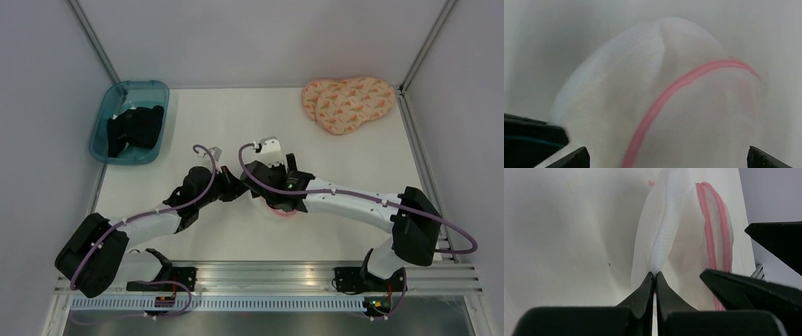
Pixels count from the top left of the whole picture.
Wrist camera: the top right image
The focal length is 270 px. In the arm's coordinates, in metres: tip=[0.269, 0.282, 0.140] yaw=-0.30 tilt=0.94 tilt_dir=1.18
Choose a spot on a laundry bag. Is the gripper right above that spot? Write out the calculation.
Laundry bag: at (657, 73)
Where the gripper would land: (653, 144)
Error right in the image ≈ 0.004 m
Error up in the image ≈ 0.070 m
Image right, in the arm's axes = (cos(yaw), sin(yaw)) = (cos(-0.30), sin(-0.30)) = (0.955, -0.296)
Image up, in the arm's axes = (-sin(yaw), cos(yaw)) = (0.296, 0.955)
Move = error right × image right + error up × image up = 0.004 × (0.955, -0.296) + 0.070 × (0.296, 0.955) = (0.025, 0.066) m
Goal = tip + move = (0.269, 0.282) + (0.025, 0.066) = (0.294, 0.348) m
Length of the move = √(0.025² + 0.066²) = 0.071 m
Lined up (within 0.02 m)? 0.071 ≥ 0.02, so no
